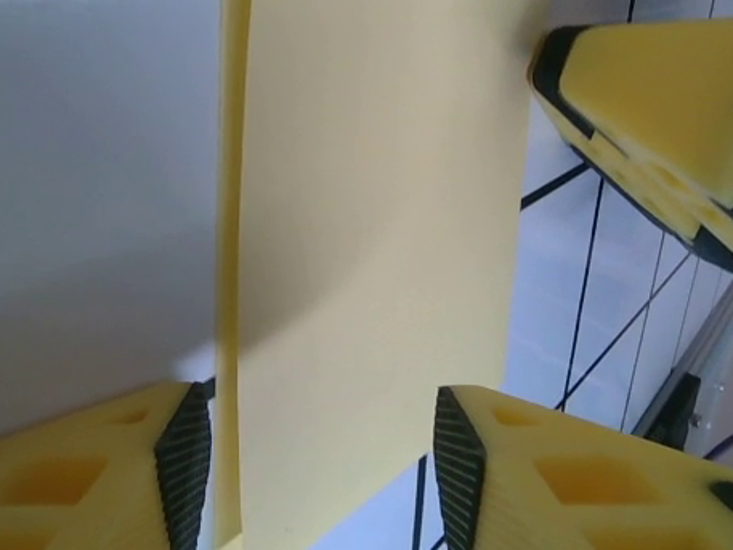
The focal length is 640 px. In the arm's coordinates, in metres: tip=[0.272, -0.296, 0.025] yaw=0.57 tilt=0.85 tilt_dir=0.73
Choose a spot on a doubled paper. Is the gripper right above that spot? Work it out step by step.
Doubled paper: pixel (396, 114)
Spot straight below the gripper: (249, 369)
Error right in the picture ≈ 0.038 m
Error up in the picture ≈ 0.036 m
Picture right, in the arm's axes = (cos(yaw), sin(yaw)) = (cos(0.57), sin(0.57)) = (0.842, 0.540)
Picture up, in the arm's axes = (-sin(yaw), cos(yaw)) = (-0.540, 0.842)
Move = error right * picture right + error up * picture up = 0.038 * (0.842, 0.540) + 0.036 * (-0.540, 0.842) = (0.013, 0.051) m
Target = tip + move = (0.272, -0.296) + (0.013, 0.051) = (0.285, -0.245) m
Length of the move = sqrt(0.013^2 + 0.051^2) = 0.053 m
Lined up (within 0.02 m)? 0.053 >= 0.02, so no
